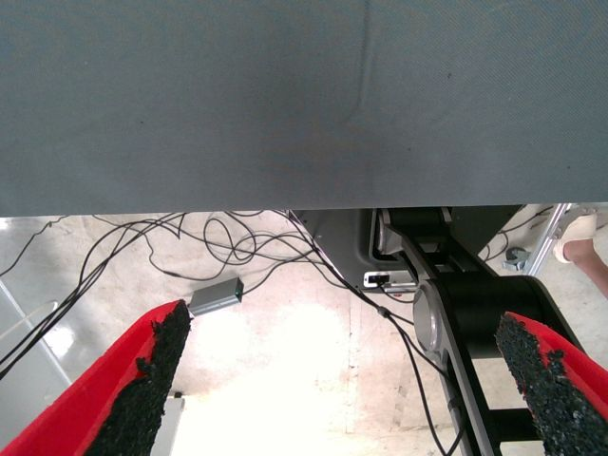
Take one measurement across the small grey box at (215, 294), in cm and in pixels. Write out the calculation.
Real size ≈ 9.4 cm
Endpoints: (212, 285), (220, 308)
Size in pixels = √((220 - 212)² + (308 - 285)²) = 24 px
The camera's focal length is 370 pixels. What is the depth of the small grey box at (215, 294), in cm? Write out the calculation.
Depth = focal length · real size / size in pixels = 370 · 9.4 / 24 = 144.9 cm
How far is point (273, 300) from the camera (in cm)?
143.1
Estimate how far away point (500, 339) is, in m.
0.098
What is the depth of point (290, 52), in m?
0.189
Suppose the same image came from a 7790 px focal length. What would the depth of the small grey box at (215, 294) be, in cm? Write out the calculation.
Depth = focal length · real size / size in pixels = 7790 · 9.4 / 24 = 3051.1 cm
